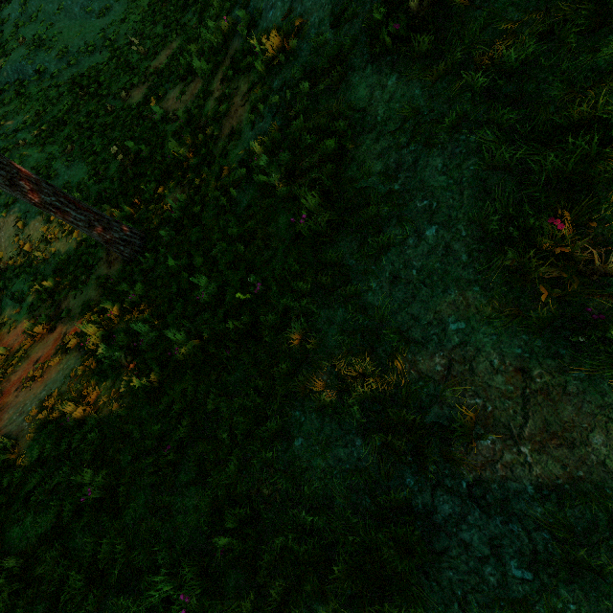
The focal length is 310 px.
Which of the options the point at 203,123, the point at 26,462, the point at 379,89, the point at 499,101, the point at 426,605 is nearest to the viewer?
the point at 426,605

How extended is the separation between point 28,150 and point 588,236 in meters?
17.9

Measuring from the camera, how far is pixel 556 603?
2195mm

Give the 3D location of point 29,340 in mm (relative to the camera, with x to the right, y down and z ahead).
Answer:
(-7541, 925, 8336)

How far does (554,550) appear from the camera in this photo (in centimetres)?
218

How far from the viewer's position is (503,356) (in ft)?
8.30

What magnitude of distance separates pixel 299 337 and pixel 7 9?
83.8 feet

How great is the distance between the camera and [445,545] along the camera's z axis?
8.37ft

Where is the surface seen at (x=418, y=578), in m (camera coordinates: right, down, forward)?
(0.94, 2.30, 2.59)

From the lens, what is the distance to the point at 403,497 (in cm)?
276

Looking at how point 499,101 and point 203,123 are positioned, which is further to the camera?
point 203,123

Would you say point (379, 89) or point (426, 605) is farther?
point (379, 89)

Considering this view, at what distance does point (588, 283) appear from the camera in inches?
89.6

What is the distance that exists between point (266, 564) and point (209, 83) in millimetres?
10037

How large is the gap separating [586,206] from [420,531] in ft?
9.67

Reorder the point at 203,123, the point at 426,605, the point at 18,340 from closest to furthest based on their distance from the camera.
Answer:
the point at 426,605, the point at 203,123, the point at 18,340

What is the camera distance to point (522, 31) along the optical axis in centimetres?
267

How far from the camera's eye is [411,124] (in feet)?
10.6

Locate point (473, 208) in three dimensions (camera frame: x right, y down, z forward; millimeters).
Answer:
(1515, -890, 2777)

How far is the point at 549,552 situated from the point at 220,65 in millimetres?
10282

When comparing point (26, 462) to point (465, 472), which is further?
point (26, 462)

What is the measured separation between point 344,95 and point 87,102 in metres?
15.0

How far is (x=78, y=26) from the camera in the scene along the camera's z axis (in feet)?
49.9
